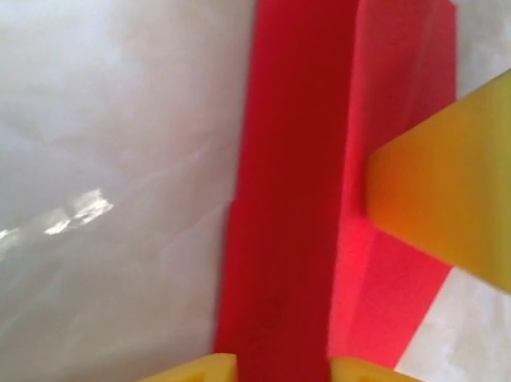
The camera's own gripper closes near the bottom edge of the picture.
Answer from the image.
Operator: How far should you strafe to line up with the paper plane at (288, 145) in m?
Robot: right by 0.001
Operator: How far forward until the jaws are level with the paper plane at (288, 145) in m? Number only.
Robot: 0.043
